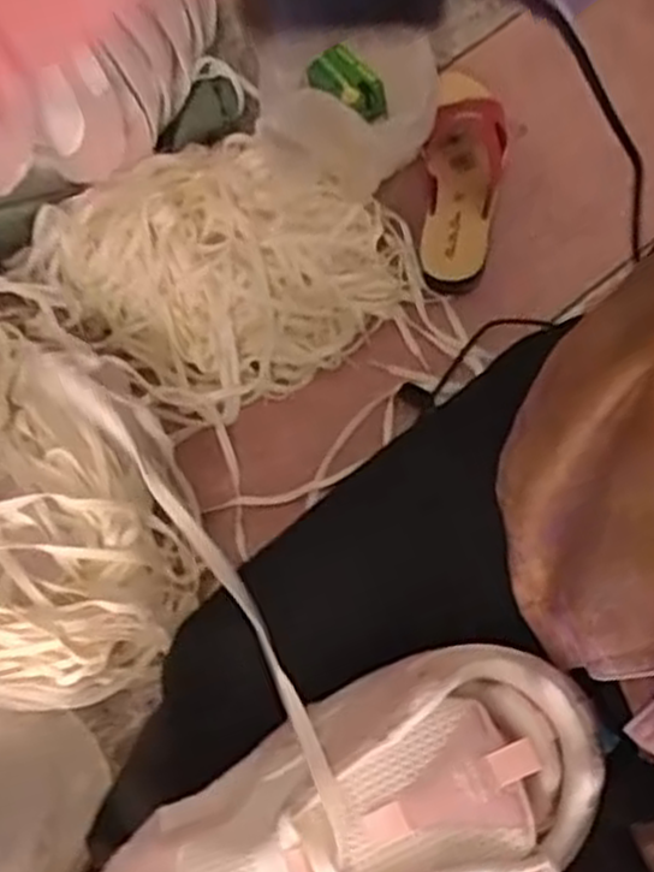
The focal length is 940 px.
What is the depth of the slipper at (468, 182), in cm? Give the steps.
Opposite edges: (477, 80), (439, 293)
Actual size across the line of sight ≈ 21.1 cm
Apparent size = √((477 − 439)² + (293 − 80)²) = 216 px
Depth = focal length × actual size ÷ apparent size = 940 × 21.1 ÷ 216 = 91.8 cm
